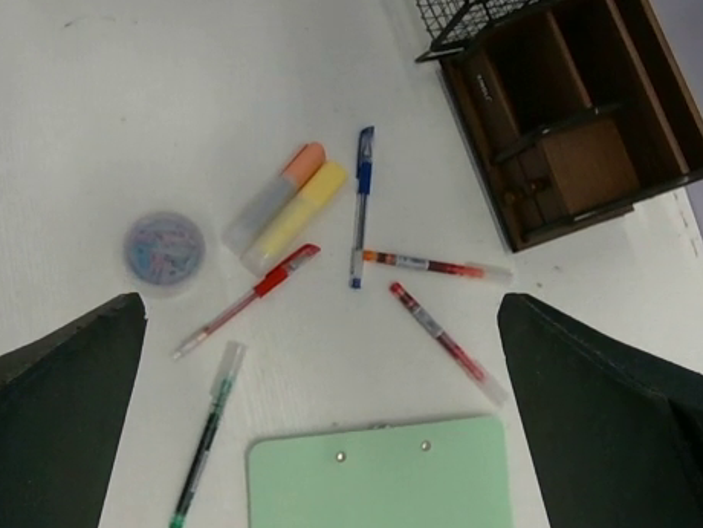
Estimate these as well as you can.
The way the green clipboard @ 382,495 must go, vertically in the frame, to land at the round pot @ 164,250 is up.
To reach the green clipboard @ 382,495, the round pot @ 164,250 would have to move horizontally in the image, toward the right.
